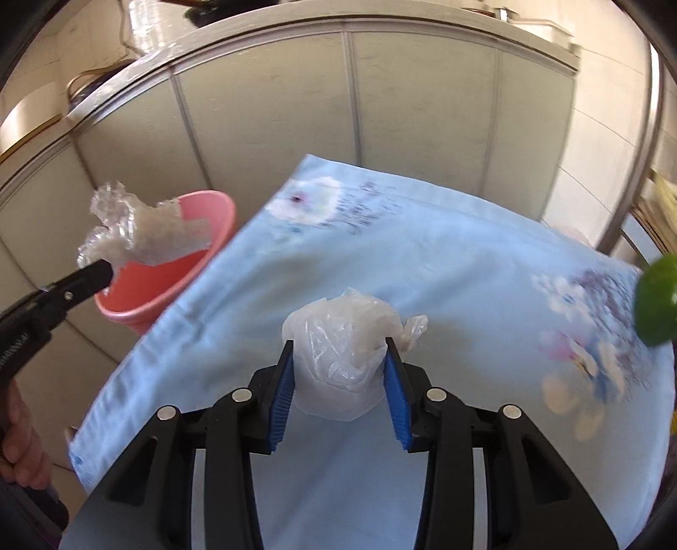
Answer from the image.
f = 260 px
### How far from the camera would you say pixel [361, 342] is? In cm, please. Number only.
9.8

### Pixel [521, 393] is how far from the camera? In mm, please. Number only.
129

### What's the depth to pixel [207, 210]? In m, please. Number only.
0.337

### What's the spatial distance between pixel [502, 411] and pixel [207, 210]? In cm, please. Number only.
39.4

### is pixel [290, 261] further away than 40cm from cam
no

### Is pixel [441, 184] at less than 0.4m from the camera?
no

